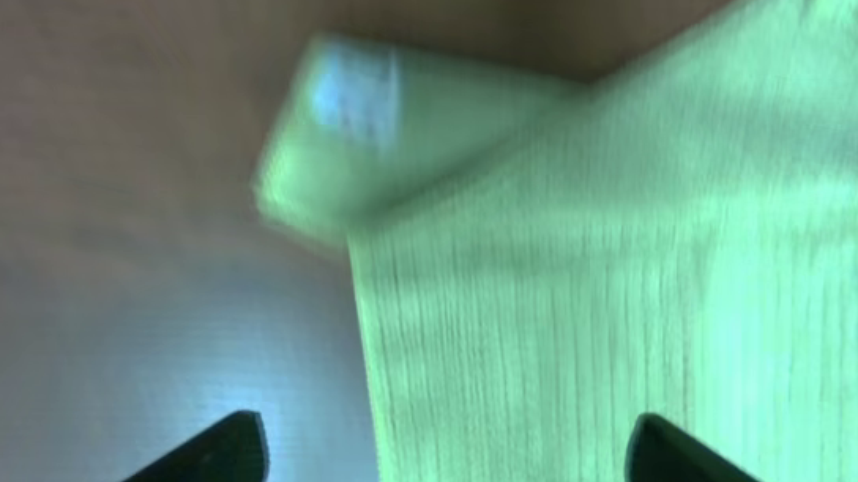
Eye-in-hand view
Does the cloth at pixel (667, 259) sit left of your fingertips? True or false? -> false
Determine whether the white tag at pixel (355, 96) must be displaced right or left in the image frame to align with the gripper. -> right
Would the fingertips overshoot the cloth at pixel (667, 259) if the gripper advanced 200 millimetres? True or false? -> true
Which way in the image, up or down, should the robot move the white tag at pixel (355, 96) to put it at the cloth at pixel (667, 259)? -> down
